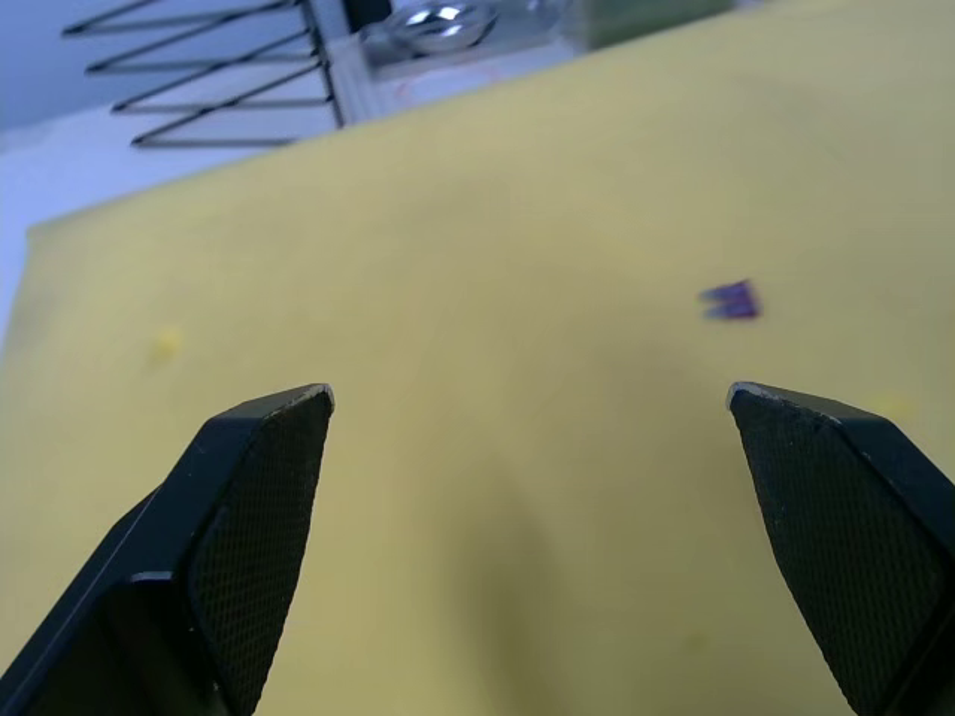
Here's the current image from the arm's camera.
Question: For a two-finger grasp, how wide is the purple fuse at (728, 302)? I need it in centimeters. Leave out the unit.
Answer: 2.1

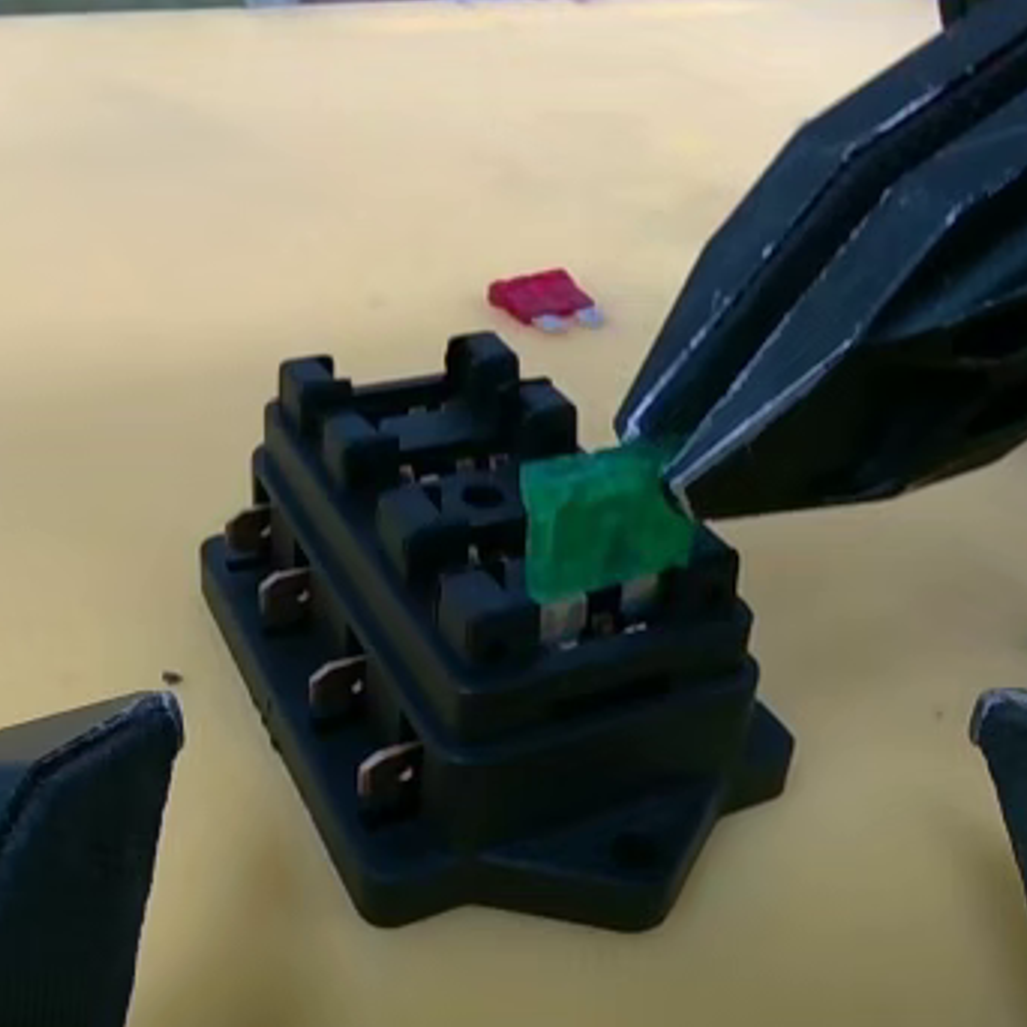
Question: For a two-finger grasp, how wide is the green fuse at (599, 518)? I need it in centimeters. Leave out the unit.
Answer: 1.5

